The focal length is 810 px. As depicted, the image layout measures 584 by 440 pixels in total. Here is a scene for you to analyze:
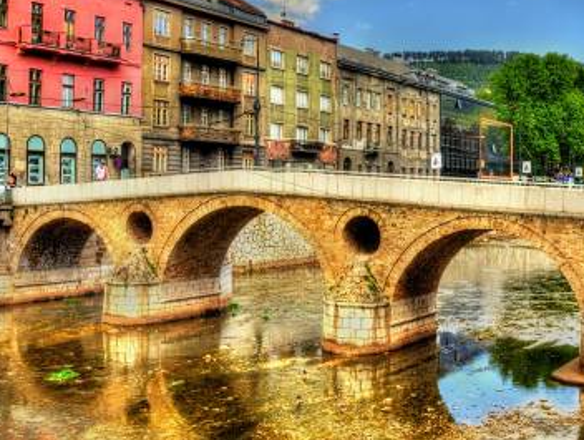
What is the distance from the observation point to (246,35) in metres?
52.8

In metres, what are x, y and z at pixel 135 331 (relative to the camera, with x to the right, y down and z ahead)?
(-5.88, 4.16, 30.61)

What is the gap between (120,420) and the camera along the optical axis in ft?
64.7

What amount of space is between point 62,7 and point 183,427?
2918cm

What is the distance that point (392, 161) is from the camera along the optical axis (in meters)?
69.3

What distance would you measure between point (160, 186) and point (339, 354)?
35.1ft

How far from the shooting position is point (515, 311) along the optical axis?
3444 cm

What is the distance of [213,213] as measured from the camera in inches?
1213

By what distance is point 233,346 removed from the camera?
2811cm

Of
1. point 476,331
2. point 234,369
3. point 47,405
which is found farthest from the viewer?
point 476,331

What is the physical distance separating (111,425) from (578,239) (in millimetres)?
13194

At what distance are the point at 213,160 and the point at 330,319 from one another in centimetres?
2639

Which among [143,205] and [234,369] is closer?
[234,369]

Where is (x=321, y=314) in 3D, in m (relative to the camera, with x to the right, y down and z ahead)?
(1.20, 3.90, 33.77)

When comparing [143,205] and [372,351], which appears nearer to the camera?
[372,351]

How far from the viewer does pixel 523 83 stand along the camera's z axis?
62094mm

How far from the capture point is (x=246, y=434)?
60.6 ft

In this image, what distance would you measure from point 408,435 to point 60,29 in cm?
3129

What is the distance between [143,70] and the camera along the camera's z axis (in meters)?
45.8

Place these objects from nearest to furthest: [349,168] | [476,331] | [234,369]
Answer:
[234,369], [476,331], [349,168]

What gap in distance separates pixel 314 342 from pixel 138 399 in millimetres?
8234

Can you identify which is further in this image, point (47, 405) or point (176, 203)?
point (176, 203)

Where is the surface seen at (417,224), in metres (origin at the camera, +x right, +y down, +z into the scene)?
(3.91, 0.15, 25.31)
